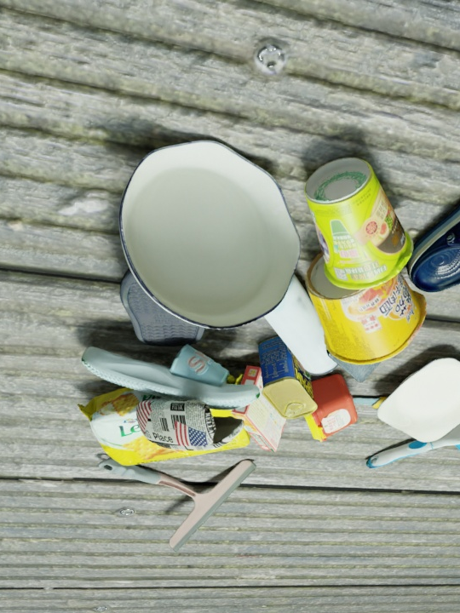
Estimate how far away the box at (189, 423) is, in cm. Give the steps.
Endpoints: (136, 418), (241, 431)
Physical size ≈ 14.3 cm
Size in pixels = sqrt((241 - 136)^2 + (431 - 418)^2) = 106 px
Focal length ≈ 780 px
Distance = focal length * physical size / size in pixels = 780 * 14.3 / 106 = 105.2 cm
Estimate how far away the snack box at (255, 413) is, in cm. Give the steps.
Endpoints: (240, 378), (276, 450)
Physical size ≈ 12.3 cm
Size in pixels = sqrt((276 - 240)^2 + (450 - 378)^2) = 80 px
Distance = focal length * physical size / size in pixels = 780 * 12.3 / 80 = 119.9 cm
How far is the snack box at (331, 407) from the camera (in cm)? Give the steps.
Endpoints: (319, 377), (337, 432)
Physical size ≈ 9.0 cm
Size in pixels = sqrt((337 - 319)^2 + (432 - 377)^2) = 58 px
Distance = focal length * physical size / size in pixels = 780 * 9.0 / 58 = 121.0 cm
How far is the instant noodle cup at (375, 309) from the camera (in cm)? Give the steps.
Endpoints: (312, 302), (426, 302)
Physical size ≈ 14.4 cm
Size in pixels = 426 - 312 = 114 px
Distance = focal length * physical size / size in pixels = 780 * 14.4 / 114 = 98.5 cm
